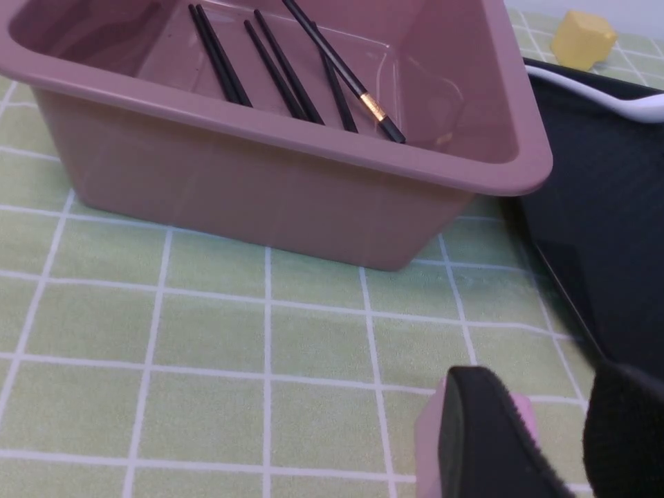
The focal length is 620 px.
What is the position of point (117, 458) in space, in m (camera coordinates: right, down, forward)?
(-0.078, 0.076, 0.222)

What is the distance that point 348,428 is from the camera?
257 mm

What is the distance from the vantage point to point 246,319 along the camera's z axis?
0.279 m

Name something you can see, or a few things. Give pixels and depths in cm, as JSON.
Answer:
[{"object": "tray", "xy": [638, 263], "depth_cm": 38.0}, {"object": "box", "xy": [243, 194], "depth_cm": 27.3}]

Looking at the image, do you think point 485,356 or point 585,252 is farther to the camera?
point 585,252

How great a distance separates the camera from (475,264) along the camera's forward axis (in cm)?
34.7

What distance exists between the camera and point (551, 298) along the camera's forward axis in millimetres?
345

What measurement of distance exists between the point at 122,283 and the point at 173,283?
2.2 centimetres

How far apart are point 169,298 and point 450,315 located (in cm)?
13.8

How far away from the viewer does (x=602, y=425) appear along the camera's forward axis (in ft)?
0.376

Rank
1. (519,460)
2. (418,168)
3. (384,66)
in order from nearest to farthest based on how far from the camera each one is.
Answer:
(519,460)
(418,168)
(384,66)

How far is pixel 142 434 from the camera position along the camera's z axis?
0.757 ft

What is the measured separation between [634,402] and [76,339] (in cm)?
21.1

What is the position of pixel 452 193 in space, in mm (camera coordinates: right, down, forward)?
(48, -22, 254)

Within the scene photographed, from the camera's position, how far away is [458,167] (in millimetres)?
241

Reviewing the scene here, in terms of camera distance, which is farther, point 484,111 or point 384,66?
point 384,66

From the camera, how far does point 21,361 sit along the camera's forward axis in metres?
0.237

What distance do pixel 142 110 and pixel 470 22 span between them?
0.216 m
